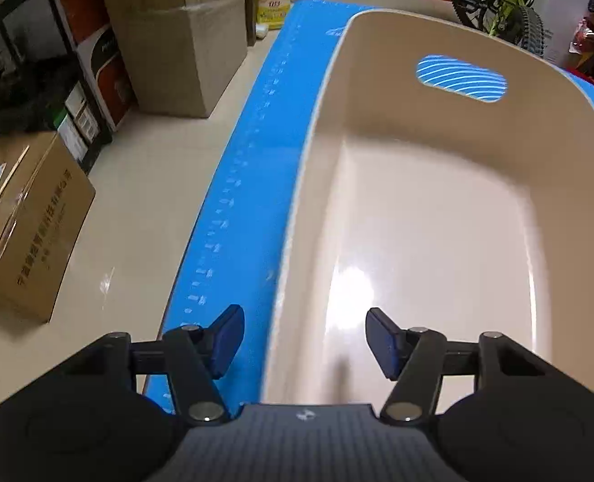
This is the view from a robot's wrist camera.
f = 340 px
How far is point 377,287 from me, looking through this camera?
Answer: 230 mm.
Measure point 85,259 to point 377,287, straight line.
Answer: 775 mm.
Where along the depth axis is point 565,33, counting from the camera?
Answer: 876 mm.
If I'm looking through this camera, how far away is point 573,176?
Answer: 198 mm.
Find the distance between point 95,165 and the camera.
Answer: 873 mm.
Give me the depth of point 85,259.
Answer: 731 mm.
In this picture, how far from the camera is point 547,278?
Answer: 219 mm.
